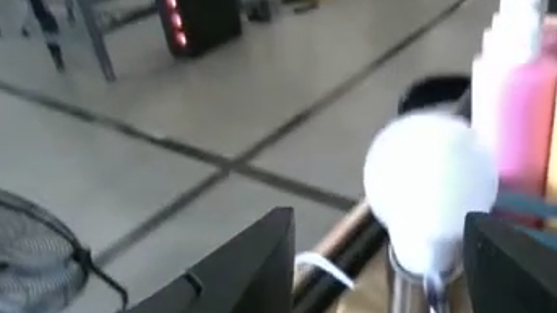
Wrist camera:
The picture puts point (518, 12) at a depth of 0.9ft.
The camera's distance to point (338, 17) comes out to 12.3ft.
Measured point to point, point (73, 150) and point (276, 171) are 3.6ft apart.
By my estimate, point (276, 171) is 7.1ft from the camera.
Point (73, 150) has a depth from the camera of 8.7ft.
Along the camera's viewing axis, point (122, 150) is 8.4ft out.
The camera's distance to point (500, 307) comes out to 0.3ft.
